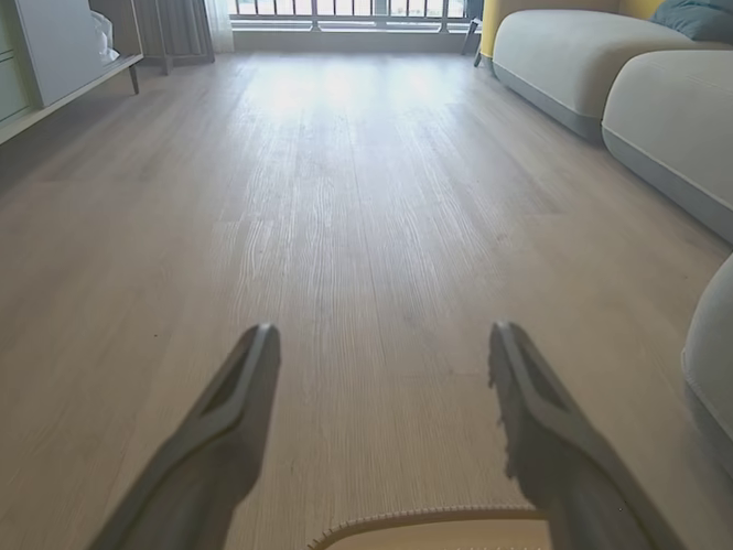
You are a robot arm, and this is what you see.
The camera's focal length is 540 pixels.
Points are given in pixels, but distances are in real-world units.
Next, the distance between the spot at pixel column 721, row 294 and the spot at pixel column 301, row 330. Tell me briefly. ~64.4 centimeters
Next, the distance between the spot at pixel column 8, row 252 and the spot at pixel column 150, row 313. Tell me briefly. ~46.7 centimeters
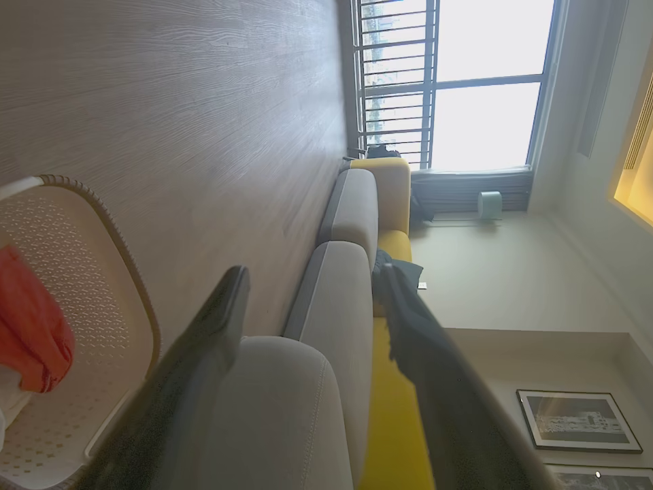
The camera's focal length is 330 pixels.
Next, the distance between the spot at pixel column 577, row 388 and the basket at column 94, row 293. Tell me briefly. ~290.0 centimeters
Next, the distance between the spot at pixel column 450, row 191 and the spot at pixel column 213, row 235. Tell me briefly. ~343.7 centimeters
